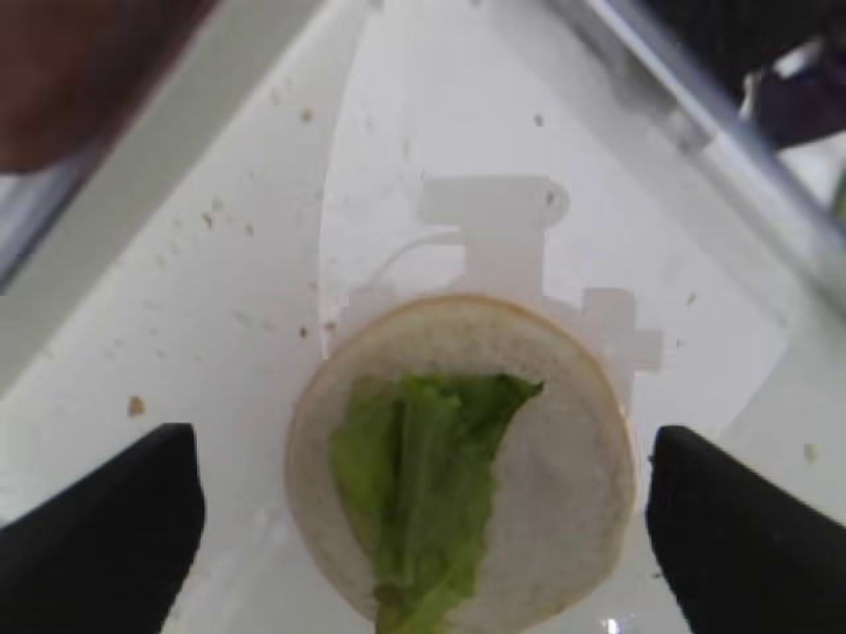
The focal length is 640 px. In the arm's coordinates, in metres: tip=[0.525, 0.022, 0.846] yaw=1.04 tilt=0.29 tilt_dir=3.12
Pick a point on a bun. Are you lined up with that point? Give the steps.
Bun: at (569, 462)
Where the gripper would land: (443, 426)
Offset right in the image: about 0.031 m
Offset up in the image: about -0.017 m
Image right, in the arm's axes = (cos(yaw), sin(yaw)) = (cos(1.04), sin(1.04)) = (0.506, 0.862)
Image up, in the arm's axes = (-sin(yaw), cos(yaw)) = (-0.862, 0.506)
Move = offset right * image right + offset up * image up = 0.031 * (0.506, 0.862) + (-0.017) * (-0.862, 0.506) = (0.030, 0.018) m
Goal = tip + move = (0.525, 0.022) + (0.030, 0.018) = (0.555, 0.040) m
Length of the move = sqrt(0.030^2 + 0.018^2) = 0.035 m
Lined up (within 0.02 m)? 0.035 >= 0.02, so no
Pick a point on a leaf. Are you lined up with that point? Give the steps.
Leaf: at (421, 493)
Where the gripper would land: (443, 426)
Offset right in the image: about -0.006 m
Offset up in the image: about -0.017 m
Image right, in the arm's axes = (cos(yaw), sin(yaw)) = (cos(1.04), sin(1.04)) = (0.506, 0.862)
Image up, in the arm's axes = (-sin(yaw), cos(yaw)) = (-0.862, 0.506)
Move = offset right * image right + offset up * image up = -0.006 * (0.506, 0.862) + (-0.017) * (-0.862, 0.506) = (0.012, -0.014) m
Goal = tip + move = (0.525, 0.022) + (0.012, -0.014) = (0.537, 0.008) m
Length of the move = sqrt(0.012^2 + (-0.014)^2) = 0.018 m
Lined up (within 0.02 m)? 0.018 < 0.02, so yes
